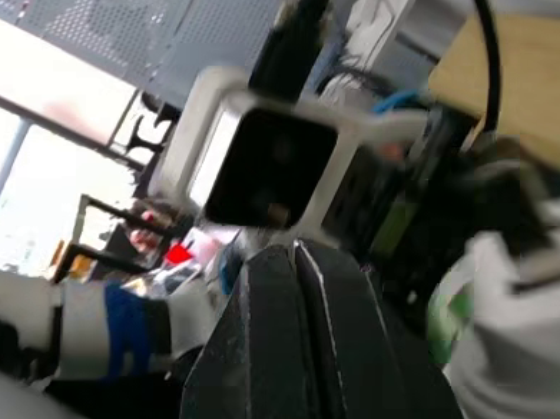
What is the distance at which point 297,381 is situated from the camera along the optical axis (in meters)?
0.06

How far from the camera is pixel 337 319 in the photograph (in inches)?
2.79

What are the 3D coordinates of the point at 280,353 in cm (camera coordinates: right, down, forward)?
(0.0, 1.8, 6.8)

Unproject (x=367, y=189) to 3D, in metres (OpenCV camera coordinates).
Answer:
(0.029, -0.006, 0.190)

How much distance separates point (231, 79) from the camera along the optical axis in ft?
0.57

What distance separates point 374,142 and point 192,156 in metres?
0.06

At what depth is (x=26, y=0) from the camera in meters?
1.46

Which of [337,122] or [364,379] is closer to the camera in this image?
[364,379]

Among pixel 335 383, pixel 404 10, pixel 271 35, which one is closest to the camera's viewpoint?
pixel 335 383

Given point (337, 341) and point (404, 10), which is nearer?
point (337, 341)

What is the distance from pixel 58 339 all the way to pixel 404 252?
0.24 metres

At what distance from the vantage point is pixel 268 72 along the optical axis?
0.575 feet

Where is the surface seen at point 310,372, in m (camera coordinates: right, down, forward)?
(0.004, 0.019, 0.067)

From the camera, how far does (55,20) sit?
148.8 cm

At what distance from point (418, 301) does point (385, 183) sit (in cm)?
3.9

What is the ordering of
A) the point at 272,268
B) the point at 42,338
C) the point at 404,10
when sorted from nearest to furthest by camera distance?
the point at 272,268
the point at 42,338
the point at 404,10

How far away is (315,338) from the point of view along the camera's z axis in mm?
71

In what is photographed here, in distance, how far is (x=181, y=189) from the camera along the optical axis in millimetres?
179

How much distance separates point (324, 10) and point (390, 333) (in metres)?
0.13

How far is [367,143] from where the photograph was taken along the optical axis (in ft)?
0.64

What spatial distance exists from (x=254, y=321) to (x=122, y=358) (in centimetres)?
32.0

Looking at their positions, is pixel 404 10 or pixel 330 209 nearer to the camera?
pixel 330 209
